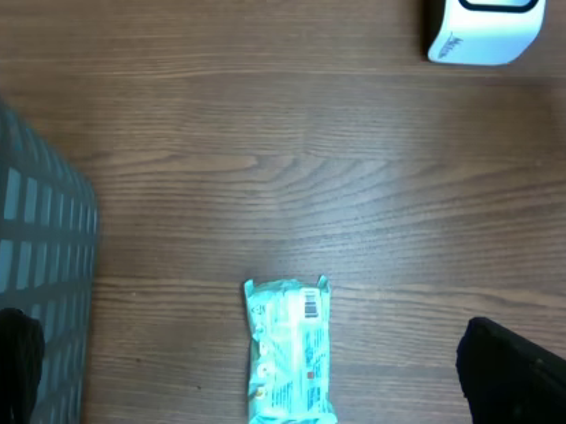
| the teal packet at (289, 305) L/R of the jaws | right |
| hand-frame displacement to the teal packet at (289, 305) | right 0.038 m, down 0.201 m, forward 0.233 m |
